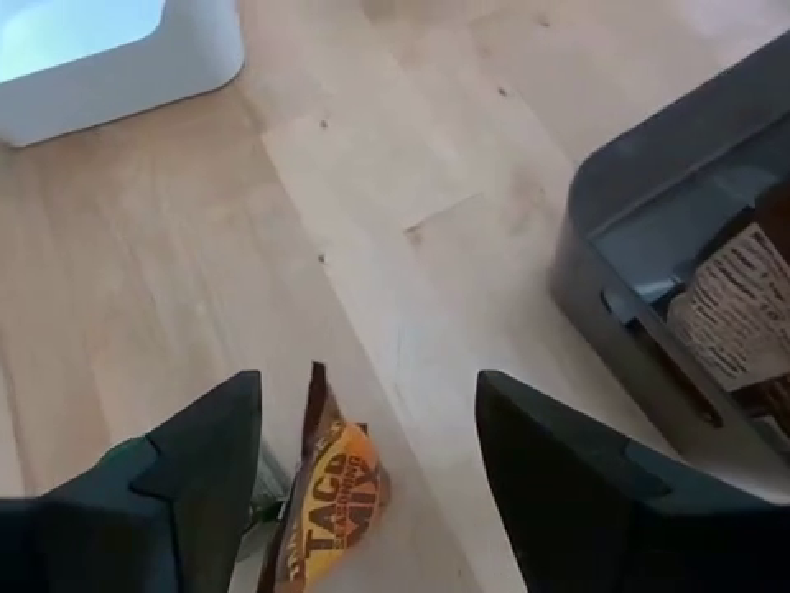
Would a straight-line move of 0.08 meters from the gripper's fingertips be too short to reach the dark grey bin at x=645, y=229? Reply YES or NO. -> YES.
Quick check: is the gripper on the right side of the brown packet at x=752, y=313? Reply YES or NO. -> NO.
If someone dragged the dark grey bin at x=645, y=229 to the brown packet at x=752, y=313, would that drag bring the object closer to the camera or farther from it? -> Closer.
